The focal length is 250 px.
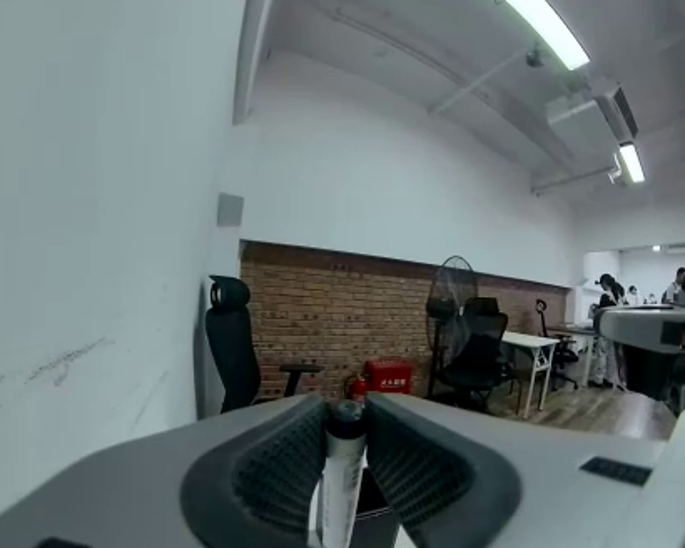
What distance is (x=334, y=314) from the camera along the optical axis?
6.299ft

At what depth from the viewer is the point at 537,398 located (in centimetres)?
224.8

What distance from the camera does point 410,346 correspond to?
2213mm

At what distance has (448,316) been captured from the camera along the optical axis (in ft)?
5.648

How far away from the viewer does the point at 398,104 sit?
211.5cm

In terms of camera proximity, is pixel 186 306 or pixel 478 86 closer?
pixel 186 306

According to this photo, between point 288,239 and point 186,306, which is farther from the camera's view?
point 288,239

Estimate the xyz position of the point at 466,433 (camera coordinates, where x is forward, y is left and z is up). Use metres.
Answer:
(0.066, -0.038, -0.049)

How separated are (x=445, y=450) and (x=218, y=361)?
102.9 centimetres

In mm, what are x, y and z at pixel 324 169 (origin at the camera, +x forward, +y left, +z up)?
(1787, 129, 776)

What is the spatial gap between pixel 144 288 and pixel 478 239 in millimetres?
2781

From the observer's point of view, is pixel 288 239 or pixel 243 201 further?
pixel 288 239

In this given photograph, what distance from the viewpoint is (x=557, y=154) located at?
8.847ft

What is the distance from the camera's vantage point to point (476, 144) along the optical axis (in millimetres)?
2571

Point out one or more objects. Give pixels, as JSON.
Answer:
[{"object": "pen", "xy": [339, 492]}]

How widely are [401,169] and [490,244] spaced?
4.405ft

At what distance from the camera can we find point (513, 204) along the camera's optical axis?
2810 mm

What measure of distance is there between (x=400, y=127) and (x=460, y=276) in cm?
144.9
